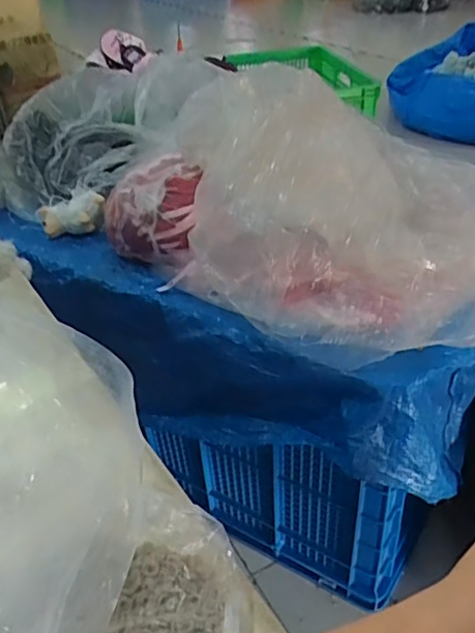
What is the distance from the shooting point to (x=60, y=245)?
3.558 feet

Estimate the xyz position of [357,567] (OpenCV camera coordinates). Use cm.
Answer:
(20.6, 43.0, 97.8)

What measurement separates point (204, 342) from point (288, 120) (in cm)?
33.3

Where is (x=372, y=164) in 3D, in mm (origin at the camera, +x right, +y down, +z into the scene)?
(212, -238, 932)

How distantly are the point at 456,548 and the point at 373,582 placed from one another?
0.165m

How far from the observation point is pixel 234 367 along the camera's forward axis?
0.860m

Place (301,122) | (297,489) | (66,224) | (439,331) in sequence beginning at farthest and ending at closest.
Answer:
(66,224), (297,489), (301,122), (439,331)

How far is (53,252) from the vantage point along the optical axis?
1061 millimetres

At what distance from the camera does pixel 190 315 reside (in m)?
0.888

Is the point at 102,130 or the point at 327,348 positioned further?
the point at 102,130

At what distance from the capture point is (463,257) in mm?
820

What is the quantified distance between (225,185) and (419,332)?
12.78 inches

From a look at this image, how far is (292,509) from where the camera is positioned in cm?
99.8

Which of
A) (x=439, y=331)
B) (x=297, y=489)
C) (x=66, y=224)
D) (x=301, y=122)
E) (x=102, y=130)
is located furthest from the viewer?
(x=102, y=130)

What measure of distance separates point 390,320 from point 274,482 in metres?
0.387

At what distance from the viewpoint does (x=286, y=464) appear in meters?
0.953

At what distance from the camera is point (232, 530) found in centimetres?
112.4

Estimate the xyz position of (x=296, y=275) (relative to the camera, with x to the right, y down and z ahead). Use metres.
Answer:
(0.082, -0.057, 0.818)

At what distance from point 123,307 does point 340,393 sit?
15.31 inches

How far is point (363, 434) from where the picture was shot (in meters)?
0.769

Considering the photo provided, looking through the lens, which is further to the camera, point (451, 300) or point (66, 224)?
point (66, 224)

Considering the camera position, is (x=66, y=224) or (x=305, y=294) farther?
(x=66, y=224)

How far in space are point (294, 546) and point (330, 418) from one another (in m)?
0.365
